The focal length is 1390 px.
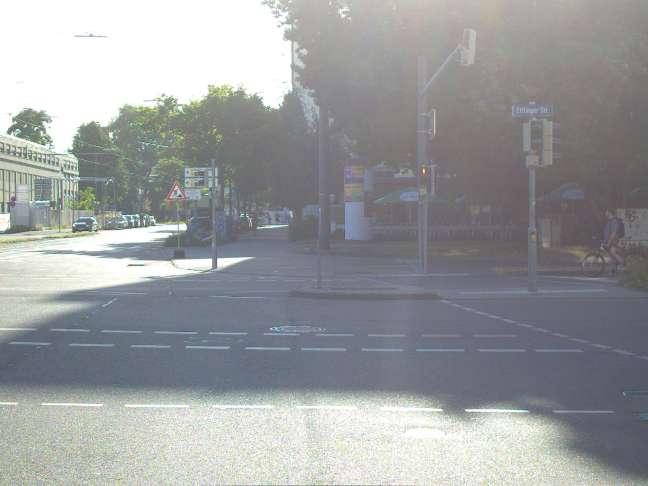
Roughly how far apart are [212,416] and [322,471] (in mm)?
2393

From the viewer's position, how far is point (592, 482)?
849 cm

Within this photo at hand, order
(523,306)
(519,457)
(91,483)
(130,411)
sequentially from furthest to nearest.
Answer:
(523,306), (130,411), (519,457), (91,483)

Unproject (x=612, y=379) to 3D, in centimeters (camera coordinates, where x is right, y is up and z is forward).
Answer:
(290, -136, 1402)

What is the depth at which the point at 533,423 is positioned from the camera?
11.0 meters

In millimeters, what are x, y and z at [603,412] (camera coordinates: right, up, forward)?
(2324, -1405, 11571)

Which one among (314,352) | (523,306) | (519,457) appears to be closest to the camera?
(519,457)

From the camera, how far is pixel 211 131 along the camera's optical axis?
7659cm

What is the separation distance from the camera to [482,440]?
10218 mm

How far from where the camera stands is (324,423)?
10.6m

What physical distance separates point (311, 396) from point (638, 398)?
294cm

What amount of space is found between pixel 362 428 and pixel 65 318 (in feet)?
33.5

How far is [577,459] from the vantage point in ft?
30.7

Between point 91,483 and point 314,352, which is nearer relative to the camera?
point 91,483

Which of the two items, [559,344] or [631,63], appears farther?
[631,63]

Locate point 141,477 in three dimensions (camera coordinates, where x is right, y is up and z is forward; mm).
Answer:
(-1085, -1387, 8250)

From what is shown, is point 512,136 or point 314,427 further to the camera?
point 512,136

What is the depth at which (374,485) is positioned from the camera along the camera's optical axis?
329 inches

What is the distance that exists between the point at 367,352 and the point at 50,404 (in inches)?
221

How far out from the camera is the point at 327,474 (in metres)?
8.62

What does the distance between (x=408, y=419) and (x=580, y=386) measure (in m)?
2.99

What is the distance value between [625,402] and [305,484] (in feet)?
16.4

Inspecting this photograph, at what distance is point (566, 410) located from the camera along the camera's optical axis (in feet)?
38.6
